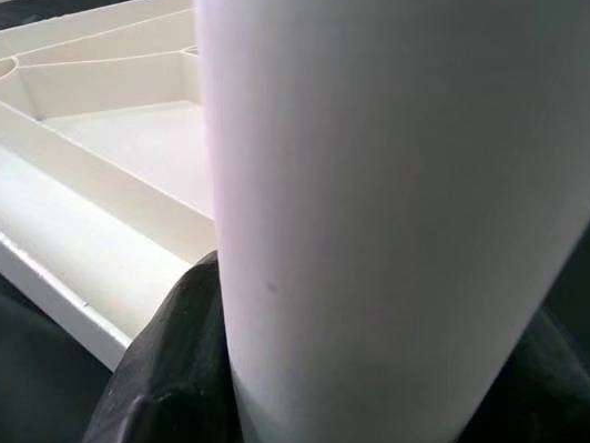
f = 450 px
what is distance of the spot at pixel (231, 340) to the camera
Answer in centimetres.
Answer:
Estimated at 6.1 centimetres.
Tell me how far into the scene the spot at pixel (445, 22) sits, measured from the camera. Answer in centimetres.
Answer:
I'd say 3.9 centimetres.
Depth reading at the spot at pixel (450, 101)? Answer in centimetres.
Answer:
Maybe 4.2 centimetres.
How far apart, point to point, are the spot at pixel (440, 118) and the spot at pixel (450, 101)? Answer in centimetres.
Answer:
roughly 0.2 centimetres
How far back from the lens is the spot at pixel (458, 211)? Answer in centimetres.
Answer:
About 4.9 centimetres from the camera.
What's the depth of the spot at pixel (311, 375) in this frame? Answer in centimetres.
Answer:
5.4 centimetres from the camera.
Along the viewing direction, how far away is the spot at pixel (469, 233)? Answer in centimetres.
Answer:
5.1 centimetres or so.
